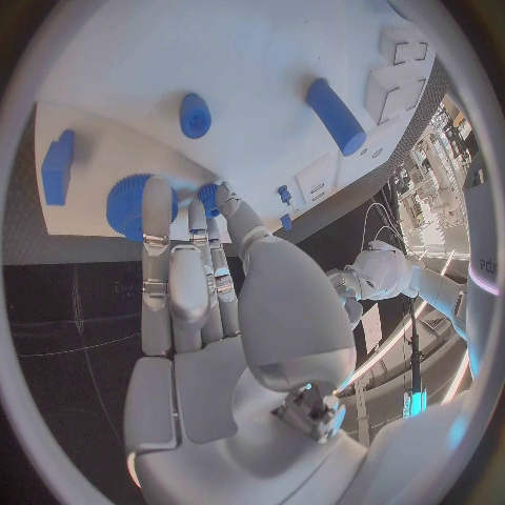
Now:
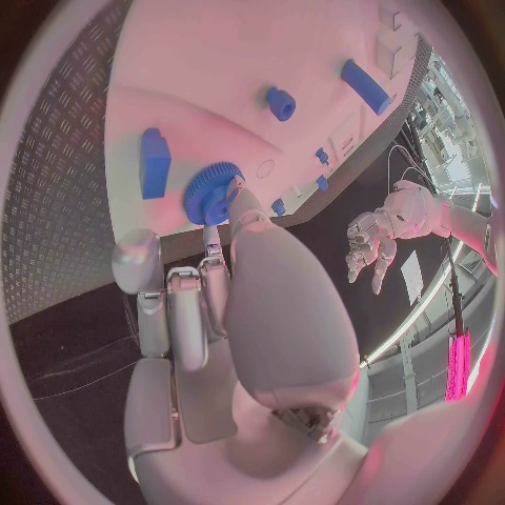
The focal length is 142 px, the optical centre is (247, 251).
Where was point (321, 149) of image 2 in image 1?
[284, 187]
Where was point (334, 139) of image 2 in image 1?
[300, 179]
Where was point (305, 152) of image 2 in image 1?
[264, 185]
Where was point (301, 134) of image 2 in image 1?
[251, 162]
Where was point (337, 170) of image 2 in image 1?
[304, 214]
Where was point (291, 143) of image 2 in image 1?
[239, 171]
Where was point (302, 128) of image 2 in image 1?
[252, 156]
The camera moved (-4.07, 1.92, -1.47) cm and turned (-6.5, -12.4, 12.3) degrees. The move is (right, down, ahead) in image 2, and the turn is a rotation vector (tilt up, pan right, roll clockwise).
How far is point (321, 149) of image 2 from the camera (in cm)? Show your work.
In image 1: (284, 187)
Lens distortion: too large to triangulate
Estimated depth ~ 16.7 cm
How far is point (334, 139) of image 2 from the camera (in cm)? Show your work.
In image 1: (300, 179)
Lens distortion: too large to triangulate
Estimated depth ~ 15.2 cm
